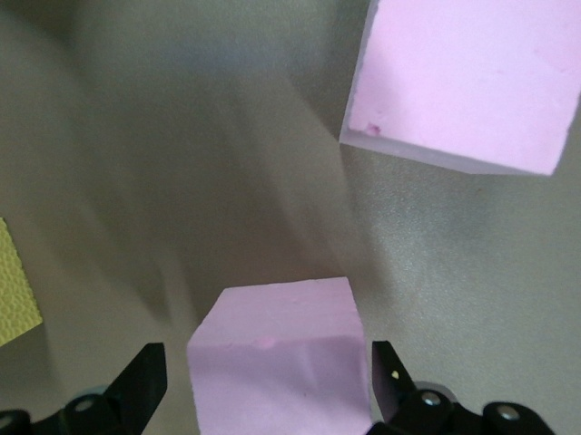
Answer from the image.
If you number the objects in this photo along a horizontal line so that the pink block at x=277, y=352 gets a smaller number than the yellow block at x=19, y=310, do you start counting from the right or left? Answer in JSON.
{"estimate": "right"}

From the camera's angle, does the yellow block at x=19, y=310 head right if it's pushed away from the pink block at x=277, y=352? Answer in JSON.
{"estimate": "no"}

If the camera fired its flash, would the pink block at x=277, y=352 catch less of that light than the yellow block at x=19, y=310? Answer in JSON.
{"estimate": "no"}

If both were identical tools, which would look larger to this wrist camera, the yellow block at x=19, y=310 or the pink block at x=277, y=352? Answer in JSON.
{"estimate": "the pink block"}

